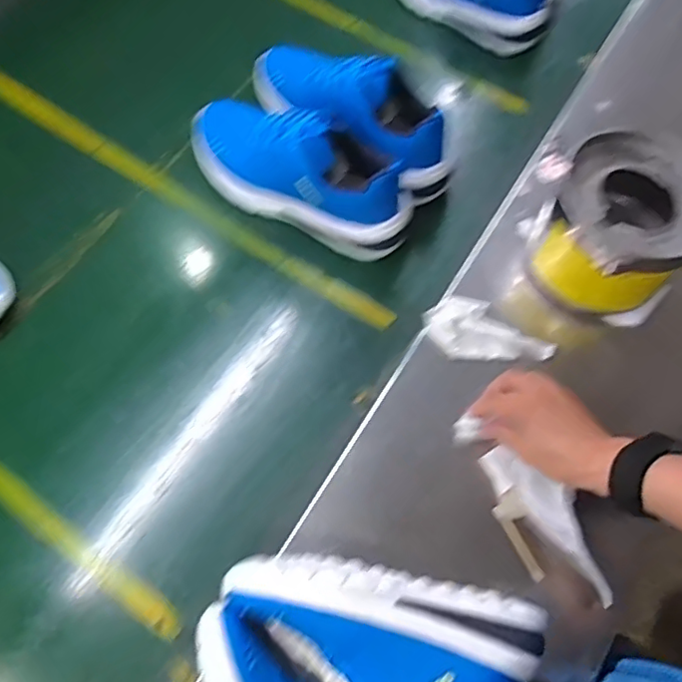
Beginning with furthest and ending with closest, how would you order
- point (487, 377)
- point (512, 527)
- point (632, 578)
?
point (632, 578)
point (487, 377)
point (512, 527)

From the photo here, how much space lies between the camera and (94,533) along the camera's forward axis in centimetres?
51.2

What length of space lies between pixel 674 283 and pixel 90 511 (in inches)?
23.77

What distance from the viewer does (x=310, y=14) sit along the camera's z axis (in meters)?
0.793

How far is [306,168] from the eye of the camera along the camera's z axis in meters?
0.575

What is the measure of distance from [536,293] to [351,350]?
0.201 m

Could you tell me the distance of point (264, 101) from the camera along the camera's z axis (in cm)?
70.1

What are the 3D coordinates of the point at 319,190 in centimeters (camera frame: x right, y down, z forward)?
(-2.2, -15.1, 58.3)

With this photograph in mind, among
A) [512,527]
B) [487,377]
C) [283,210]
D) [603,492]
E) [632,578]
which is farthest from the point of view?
[632,578]

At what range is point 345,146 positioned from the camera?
0.606 meters

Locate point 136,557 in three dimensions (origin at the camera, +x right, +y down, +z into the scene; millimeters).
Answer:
(-177, 188, 501)

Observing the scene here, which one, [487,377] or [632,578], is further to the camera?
[632,578]

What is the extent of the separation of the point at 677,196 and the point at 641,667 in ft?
1.307

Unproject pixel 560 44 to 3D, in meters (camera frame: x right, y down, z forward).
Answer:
(0.290, -0.391, 0.764)

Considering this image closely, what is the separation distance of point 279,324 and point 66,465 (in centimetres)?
24.7

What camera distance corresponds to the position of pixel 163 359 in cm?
61.9

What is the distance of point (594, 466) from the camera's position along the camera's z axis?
43.3 cm

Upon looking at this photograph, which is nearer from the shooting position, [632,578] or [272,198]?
[272,198]

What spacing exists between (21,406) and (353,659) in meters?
0.406

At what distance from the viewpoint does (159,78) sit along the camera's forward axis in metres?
0.853

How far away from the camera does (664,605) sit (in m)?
1.081

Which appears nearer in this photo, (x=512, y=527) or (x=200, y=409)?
(x=512, y=527)

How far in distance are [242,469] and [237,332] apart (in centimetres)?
15.1
